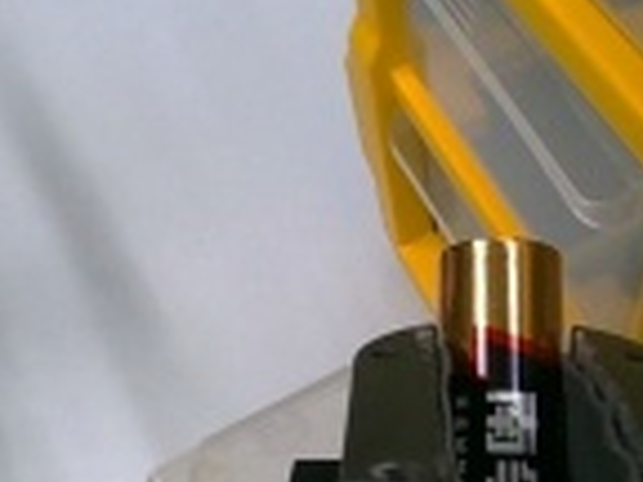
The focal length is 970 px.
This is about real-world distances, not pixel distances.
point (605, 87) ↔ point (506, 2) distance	3.5 cm
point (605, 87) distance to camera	16.9 cm
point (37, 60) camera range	49.7 cm
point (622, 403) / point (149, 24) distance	44.7 cm
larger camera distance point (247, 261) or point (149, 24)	Point (149, 24)
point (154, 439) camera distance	37.9 cm
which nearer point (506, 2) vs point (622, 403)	Point (622, 403)
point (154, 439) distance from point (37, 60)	21.5 cm
